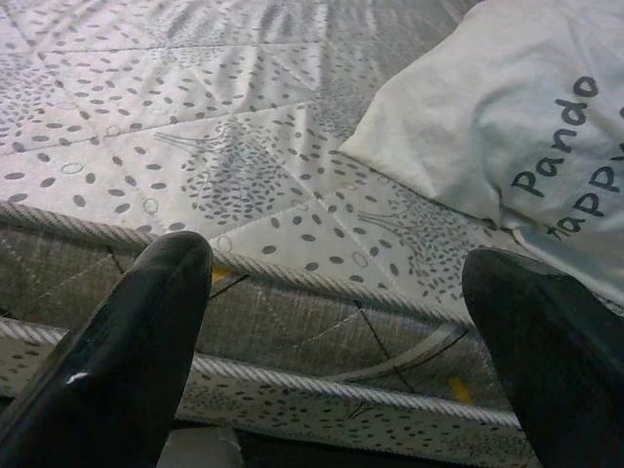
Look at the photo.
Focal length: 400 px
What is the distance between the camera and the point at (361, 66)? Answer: Depth: 44.4 cm.
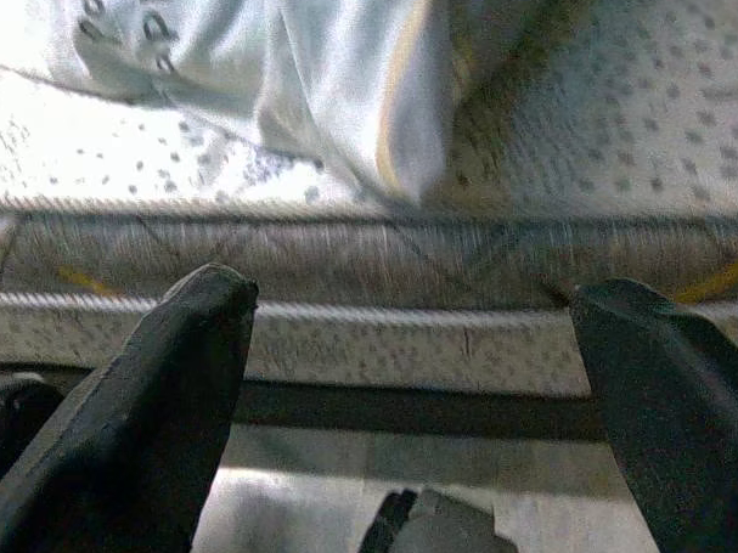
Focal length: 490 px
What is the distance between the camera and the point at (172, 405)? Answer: Depth: 6.5 cm.
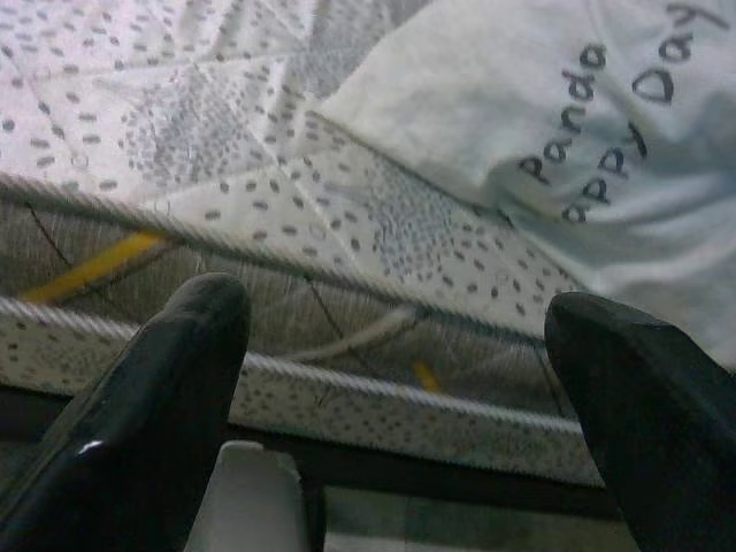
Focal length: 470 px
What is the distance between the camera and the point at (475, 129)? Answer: Depth: 29.8 cm.
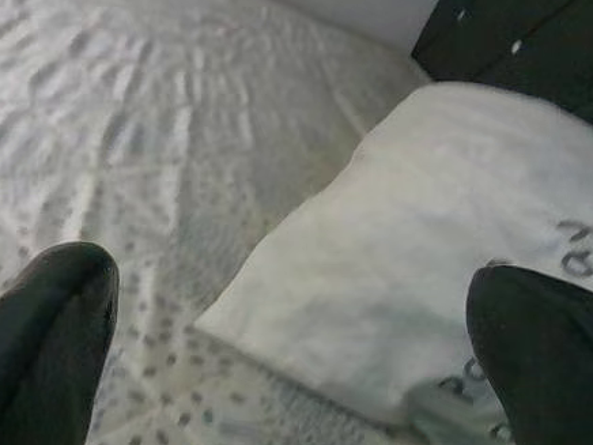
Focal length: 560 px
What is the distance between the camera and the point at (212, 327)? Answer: Depth: 33.3 cm.
